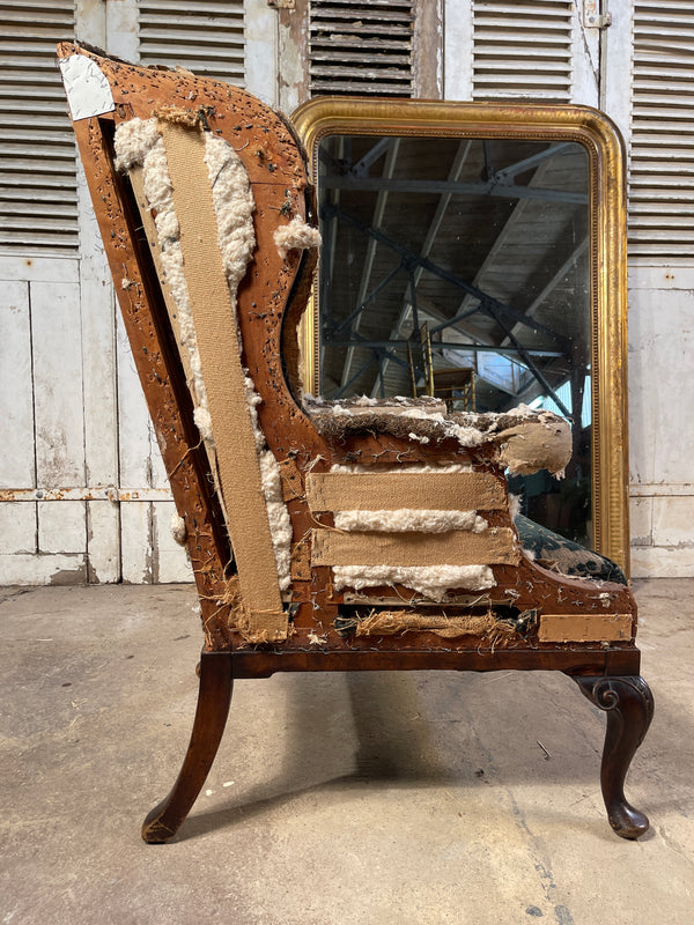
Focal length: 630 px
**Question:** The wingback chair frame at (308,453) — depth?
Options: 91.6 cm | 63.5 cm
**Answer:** 91.6 cm

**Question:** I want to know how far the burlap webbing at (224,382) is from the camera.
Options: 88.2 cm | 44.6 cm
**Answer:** 88.2 cm

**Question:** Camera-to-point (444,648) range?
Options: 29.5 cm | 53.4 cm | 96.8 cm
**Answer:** 96.8 cm

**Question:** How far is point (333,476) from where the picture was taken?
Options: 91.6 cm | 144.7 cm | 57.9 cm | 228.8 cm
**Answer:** 91.6 cm

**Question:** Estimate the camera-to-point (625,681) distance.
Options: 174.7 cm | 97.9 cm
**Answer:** 97.9 cm

